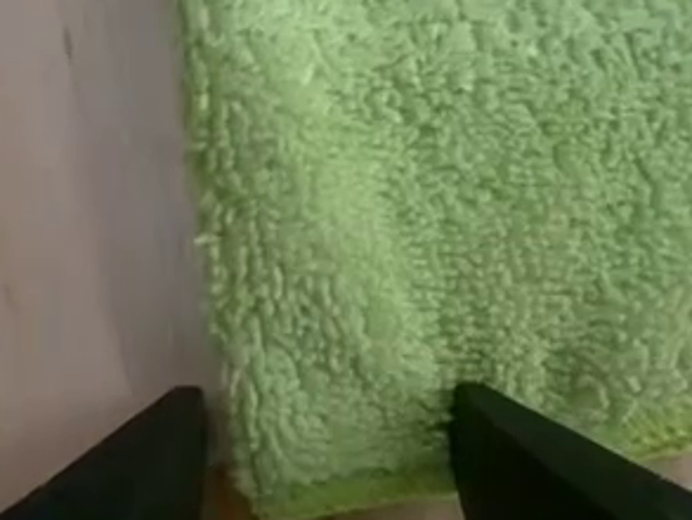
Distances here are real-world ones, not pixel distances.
Input: Straight-line distance, point (x=664, y=282) to point (x=171, y=164)?
Output: Approx. 3.0 inches
Input: Depth to point (x=46, y=273), please.
Output: Approx. 4.3 inches
Input: What's the camera depth reading for point (x=246, y=76)?
Output: Approx. 4.4 inches
Input: depth from camera for point (x=664, y=282)
Output: Approx. 4.7 inches
Input: Let me know whether point (x=171, y=164) is farther from the camera than 2 inches. Yes or no?
Output: Yes
Input: Let me know the depth of point (x=511, y=17).
Output: Approx. 4.9 inches
Input: How far off is point (x=5, y=119) from whoever took this picture?
Output: Approx. 4.5 inches
